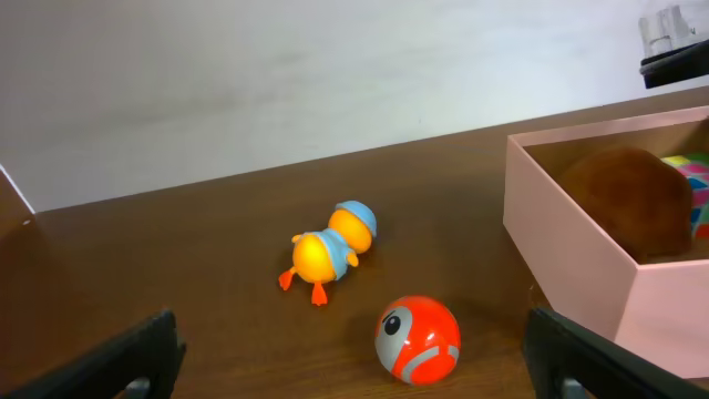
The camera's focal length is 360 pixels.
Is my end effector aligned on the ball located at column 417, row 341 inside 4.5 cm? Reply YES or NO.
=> NO.
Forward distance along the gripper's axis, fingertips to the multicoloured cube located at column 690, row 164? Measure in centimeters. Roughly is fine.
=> 23 cm.
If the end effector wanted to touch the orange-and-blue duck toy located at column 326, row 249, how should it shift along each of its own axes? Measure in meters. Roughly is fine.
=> 0.03 m left / 0.12 m down / 0.21 m forward.
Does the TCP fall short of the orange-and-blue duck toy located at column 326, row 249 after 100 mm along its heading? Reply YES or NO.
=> YES.
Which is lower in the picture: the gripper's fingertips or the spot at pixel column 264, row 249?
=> The gripper's fingertips.
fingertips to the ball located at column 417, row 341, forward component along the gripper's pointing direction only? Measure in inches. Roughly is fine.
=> 4 in.
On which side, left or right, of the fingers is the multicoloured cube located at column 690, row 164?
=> Right.
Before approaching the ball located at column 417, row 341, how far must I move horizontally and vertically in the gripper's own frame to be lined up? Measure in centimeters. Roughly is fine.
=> 4 cm right / 11 cm down.
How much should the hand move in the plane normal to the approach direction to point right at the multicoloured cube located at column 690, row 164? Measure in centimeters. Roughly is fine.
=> 30 cm right / 4 cm down.
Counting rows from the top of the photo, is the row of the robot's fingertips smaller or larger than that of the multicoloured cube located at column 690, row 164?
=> Larger.
